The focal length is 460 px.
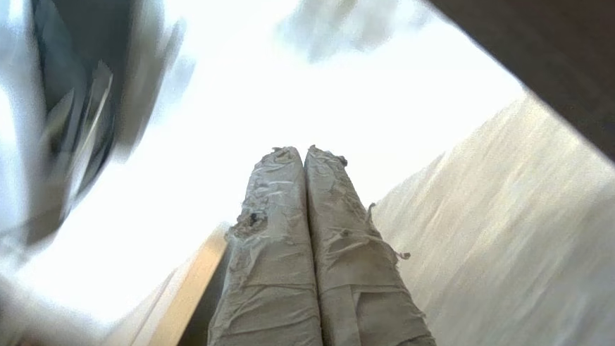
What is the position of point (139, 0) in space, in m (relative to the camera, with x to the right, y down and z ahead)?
(-0.208, -0.213, 0.546)

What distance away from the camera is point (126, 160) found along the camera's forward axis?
0.70 m

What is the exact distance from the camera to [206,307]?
2.519ft

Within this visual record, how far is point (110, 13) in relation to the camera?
500 mm

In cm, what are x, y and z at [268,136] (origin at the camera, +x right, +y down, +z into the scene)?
(-5.6, -5.0, 62.4)

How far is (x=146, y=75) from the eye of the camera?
2.006 ft

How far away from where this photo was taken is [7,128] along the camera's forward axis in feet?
1.46

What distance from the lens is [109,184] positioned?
0.73 metres

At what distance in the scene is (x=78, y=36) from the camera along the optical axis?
0.45 meters

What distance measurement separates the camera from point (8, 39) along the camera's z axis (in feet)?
1.27

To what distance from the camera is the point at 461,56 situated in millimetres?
476

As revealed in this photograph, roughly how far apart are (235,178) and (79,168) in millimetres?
225

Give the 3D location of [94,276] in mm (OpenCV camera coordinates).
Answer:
(-438, 212, 879)
